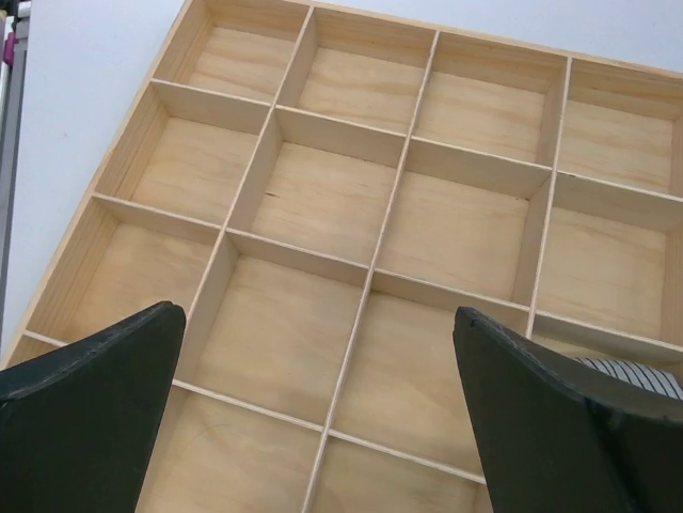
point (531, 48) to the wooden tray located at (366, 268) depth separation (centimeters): 5.5
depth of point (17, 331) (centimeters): 30.7
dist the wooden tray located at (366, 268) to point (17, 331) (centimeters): 24.3
